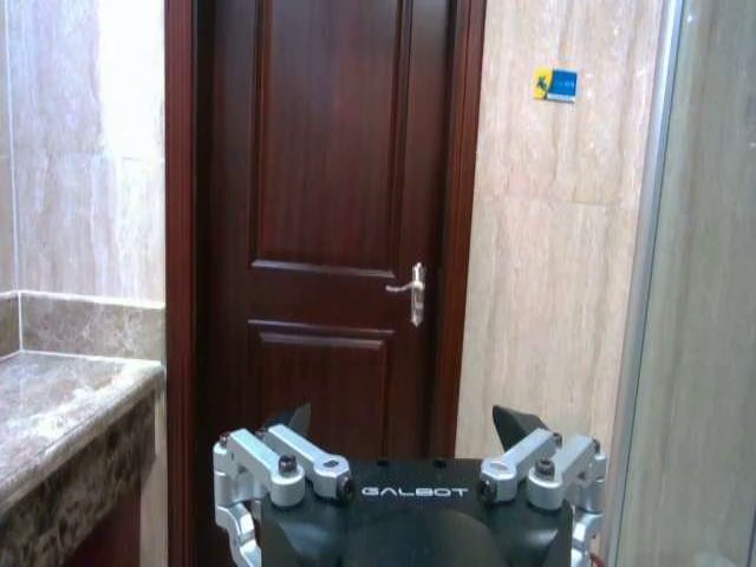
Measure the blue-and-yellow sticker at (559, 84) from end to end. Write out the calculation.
Real size ≈ 12.3 cm
Endpoints: (534, 82), (577, 86)
Size in the image = √((577 − 534)² + (86 − 82)²) = 43 px
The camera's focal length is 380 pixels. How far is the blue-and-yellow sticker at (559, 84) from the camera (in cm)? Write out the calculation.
Depth = focal length × real size / size in the image = 380 × 12.3 / 43 = 108.7 cm
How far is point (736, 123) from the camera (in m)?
1.112
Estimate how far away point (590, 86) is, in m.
1.076
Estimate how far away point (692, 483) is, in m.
1.151
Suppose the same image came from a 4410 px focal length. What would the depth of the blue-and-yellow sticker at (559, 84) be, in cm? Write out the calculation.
Depth = focal length × real size / size in the image = 4410 × 12.3 / 43 = 1261.5 cm
